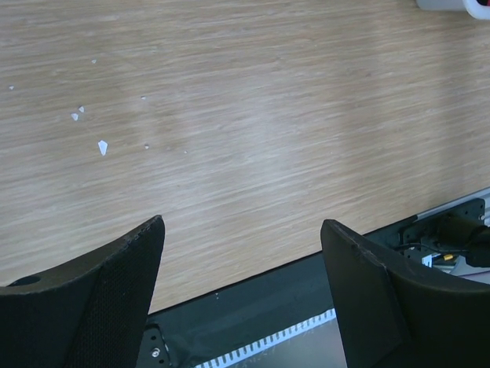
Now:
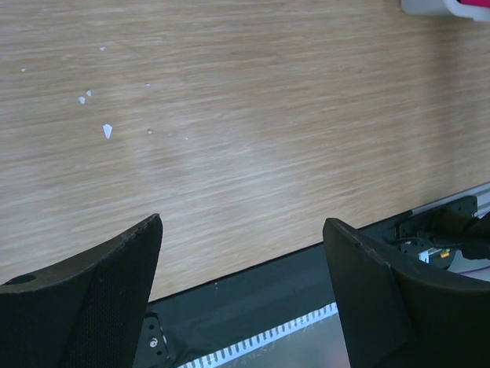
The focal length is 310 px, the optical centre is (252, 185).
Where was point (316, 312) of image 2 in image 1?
[316, 317]
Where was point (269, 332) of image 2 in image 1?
[270, 337]
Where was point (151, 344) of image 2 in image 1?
[154, 354]
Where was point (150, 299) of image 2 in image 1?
[151, 311]
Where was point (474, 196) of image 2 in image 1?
[482, 198]
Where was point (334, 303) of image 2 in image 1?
[333, 308]
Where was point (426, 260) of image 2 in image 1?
[428, 264]
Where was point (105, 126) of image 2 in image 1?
[100, 143]
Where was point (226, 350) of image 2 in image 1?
[227, 355]
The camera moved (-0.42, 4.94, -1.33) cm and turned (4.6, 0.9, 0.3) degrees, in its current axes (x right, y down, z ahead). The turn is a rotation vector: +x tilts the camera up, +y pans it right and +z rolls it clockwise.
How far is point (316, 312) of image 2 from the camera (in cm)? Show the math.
Same point in image 1: (316, 317)
Lens distortion: small
Without the rotation = (316, 317) rotated by (-4.6, -0.9, -0.3) degrees = (314, 347)
Disparity in y = 347 - 312 = 35 px
Pixels from centre = 347 - 185 = 162 px
Depth = (focal length × move down - pixels from centre × move ahead) / disparity = (310 × 4.94 - 162 × (-1.33)) / 35 = (1531.4 - (-215.46)) / 35 = 1746.86 / 35 = 49.9 cm
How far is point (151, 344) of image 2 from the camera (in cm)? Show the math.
Same point in image 1: (154, 354)
Lens distortion: small
Without the rotation = (154, 354) rotated by (-4.6, -0.9, -0.3) degrees = (145, 389)
Disparity in y = 389 - 344 = 45 px
Pixels from centre = 389 - 185 = 204 px
Depth = (focal length × move down - pixels from centre × move ahead) / disparity = (310 × 4.94 - 204 × (-1.33)) / 45 = (1531.4 - (-271.32)) / 45 = 1802.72 / 45 = 40.1 cm
